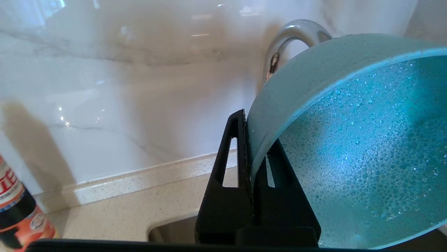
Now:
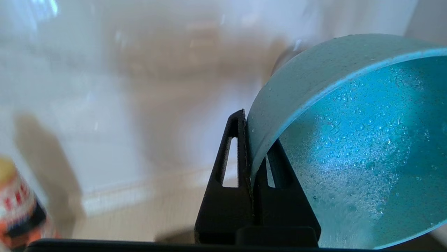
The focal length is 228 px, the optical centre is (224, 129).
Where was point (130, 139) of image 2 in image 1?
[123, 127]
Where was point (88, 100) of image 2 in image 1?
[79, 87]
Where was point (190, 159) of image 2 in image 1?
[186, 150]
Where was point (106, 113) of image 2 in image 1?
[98, 100]
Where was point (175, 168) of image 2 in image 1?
[171, 159]
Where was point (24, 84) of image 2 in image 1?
[11, 68]
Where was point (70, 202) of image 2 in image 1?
[63, 191]
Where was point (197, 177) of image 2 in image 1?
[193, 169]
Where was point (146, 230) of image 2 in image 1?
[140, 221]
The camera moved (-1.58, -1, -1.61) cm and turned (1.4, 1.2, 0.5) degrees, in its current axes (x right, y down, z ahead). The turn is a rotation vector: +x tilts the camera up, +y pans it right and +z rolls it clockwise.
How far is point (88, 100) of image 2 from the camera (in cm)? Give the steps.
In image 1: (79, 87)
Lens distortion: small
With the camera's turn undone = (79, 87) rotated by (-1.4, -1.2, -0.5) degrees = (72, 93)
Parallax in x = 72 - 88 = -16 px
Pixels from centre = 72 - 224 = -152 px
Depth = (focal length * move right - pixels from centre * move ahead) / parallax = (228 * (-1.58) - (-152) * (-1.61)) / (-16) = (-360.24 - 244.72) / (-16) = -604.96 / (-16) = 37.8 cm
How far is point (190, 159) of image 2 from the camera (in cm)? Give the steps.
In image 1: (186, 150)
Lens distortion: small
With the camera's turn undone = (186, 150) rotated by (-1.4, -1.2, -0.5) degrees = (181, 156)
Parallax in x = 181 - 190 = -9 px, too small to triangulate
Depth by eye ≈ 50.4 cm
